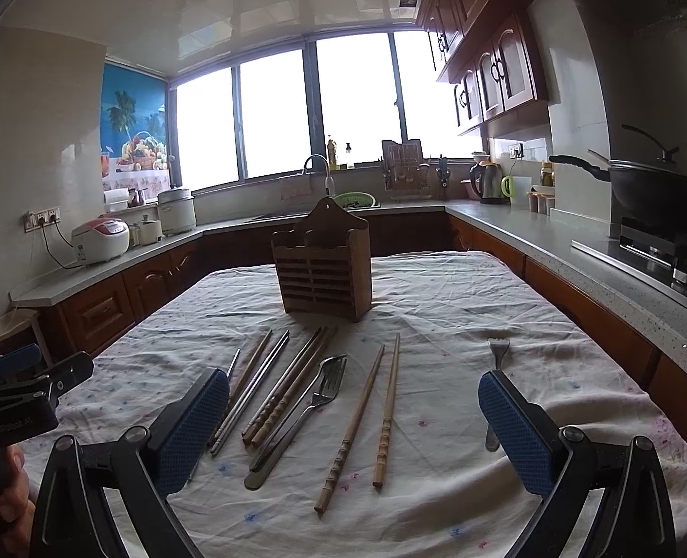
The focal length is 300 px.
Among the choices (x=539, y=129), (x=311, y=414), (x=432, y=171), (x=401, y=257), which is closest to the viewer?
(x=311, y=414)

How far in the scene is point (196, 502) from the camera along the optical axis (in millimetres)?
163

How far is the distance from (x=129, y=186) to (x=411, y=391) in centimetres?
236.5

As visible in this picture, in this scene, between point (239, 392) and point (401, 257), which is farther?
point (401, 257)

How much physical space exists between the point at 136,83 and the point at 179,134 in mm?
706

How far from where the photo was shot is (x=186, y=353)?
1.290 feet

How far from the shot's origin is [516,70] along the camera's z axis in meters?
0.856

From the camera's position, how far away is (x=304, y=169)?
6.003ft

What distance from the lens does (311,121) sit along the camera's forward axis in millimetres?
2110

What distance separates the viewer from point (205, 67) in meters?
1.970

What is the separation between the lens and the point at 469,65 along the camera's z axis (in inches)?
51.88

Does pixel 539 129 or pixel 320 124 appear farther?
pixel 320 124

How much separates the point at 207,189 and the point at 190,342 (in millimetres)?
2259

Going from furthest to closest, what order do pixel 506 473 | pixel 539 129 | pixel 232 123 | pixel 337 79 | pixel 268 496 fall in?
pixel 232 123
pixel 337 79
pixel 539 129
pixel 268 496
pixel 506 473

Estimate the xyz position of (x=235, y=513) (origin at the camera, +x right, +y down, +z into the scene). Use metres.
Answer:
(-0.081, 0.170, 0.158)

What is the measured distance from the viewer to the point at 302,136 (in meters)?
2.172

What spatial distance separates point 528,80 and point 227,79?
2337 mm

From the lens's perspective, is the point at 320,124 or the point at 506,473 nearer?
the point at 506,473

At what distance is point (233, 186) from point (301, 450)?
227.4 centimetres

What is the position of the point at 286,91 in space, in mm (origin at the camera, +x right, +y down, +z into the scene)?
(-476, -1520, 2066)

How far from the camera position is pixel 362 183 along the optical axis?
2011mm

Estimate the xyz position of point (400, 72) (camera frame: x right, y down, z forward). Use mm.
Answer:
(438, -1629, 1923)

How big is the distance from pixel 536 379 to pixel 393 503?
0.201 metres
